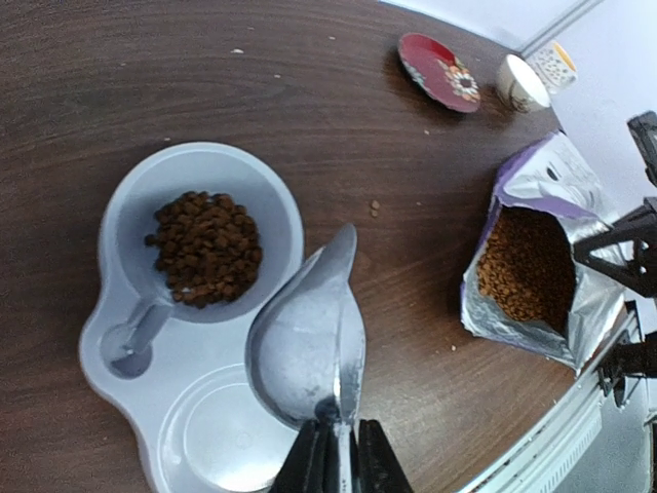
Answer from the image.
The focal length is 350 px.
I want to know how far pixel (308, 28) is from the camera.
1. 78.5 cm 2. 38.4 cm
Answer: 2
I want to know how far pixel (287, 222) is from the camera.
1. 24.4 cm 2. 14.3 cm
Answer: 1
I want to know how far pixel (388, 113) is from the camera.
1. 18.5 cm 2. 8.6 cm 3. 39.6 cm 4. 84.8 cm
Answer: 3
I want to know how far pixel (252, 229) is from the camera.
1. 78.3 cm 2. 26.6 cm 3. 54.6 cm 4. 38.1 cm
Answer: 2
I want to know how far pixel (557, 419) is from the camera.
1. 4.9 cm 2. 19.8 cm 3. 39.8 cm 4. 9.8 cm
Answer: 3
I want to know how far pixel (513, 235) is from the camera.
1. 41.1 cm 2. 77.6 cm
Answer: 1
